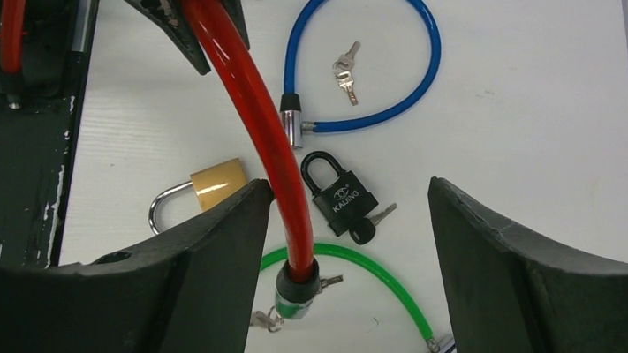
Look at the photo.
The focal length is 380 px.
The side offset from the fingertips to the brass padlock seen at (215, 181) works out to 13.5cm left.
In camera coordinates, the black padlock seen at (345, 202) has a depth of 39.6cm.
The gap between the jaw tips and the key seen at (364, 229) is about 27.7cm.
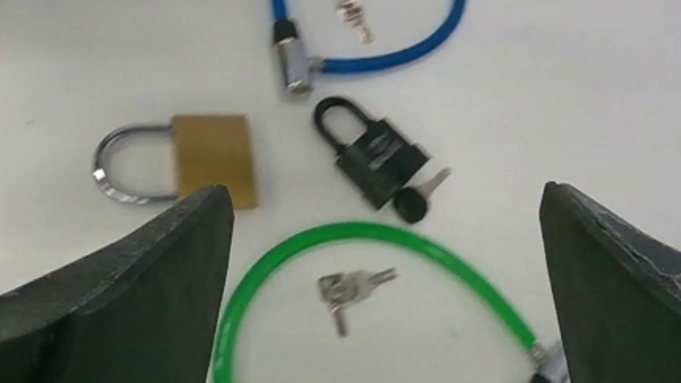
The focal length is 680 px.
The side offset from the fingertips to the black padlock works out to 0.8cm left.
In camera coordinates, the black padlock has a depth of 48.9cm.
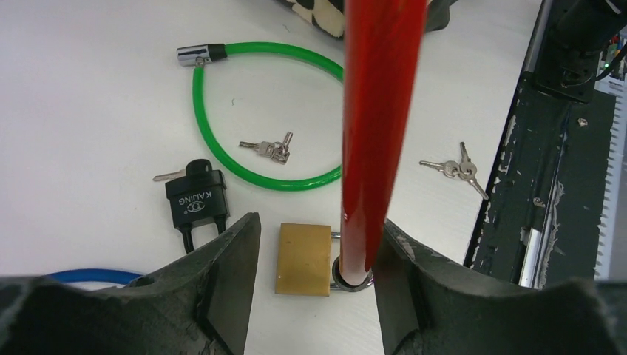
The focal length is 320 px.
The side offset from the fingertips to the silver key seen at (173, 175) works out to 15.4cm left.
In camera coordinates, the silver key seen at (173, 175) has a depth of 34.5cm.
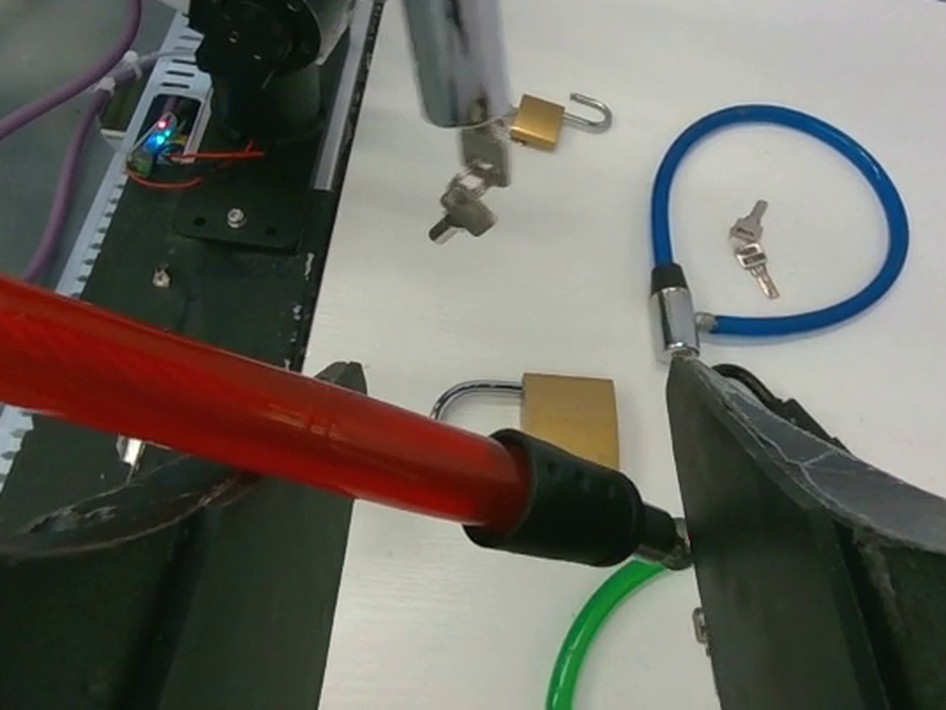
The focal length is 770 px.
The side offset from the fingertips to the brass padlock seen at (569, 410) works out to 2.4cm right.
In camera coordinates, the brass padlock seen at (569, 410) has a depth of 40.5cm.
